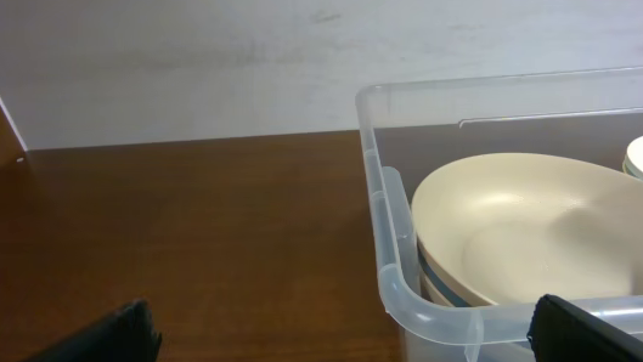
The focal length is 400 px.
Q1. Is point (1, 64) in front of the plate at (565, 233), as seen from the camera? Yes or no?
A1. no

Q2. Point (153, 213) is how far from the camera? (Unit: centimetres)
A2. 47.1cm

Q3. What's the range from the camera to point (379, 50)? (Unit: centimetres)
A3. 56.2cm

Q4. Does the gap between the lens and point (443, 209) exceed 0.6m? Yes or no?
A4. no

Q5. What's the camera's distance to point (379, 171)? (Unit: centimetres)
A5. 22.8cm

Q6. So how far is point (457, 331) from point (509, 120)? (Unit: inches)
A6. 11.3in

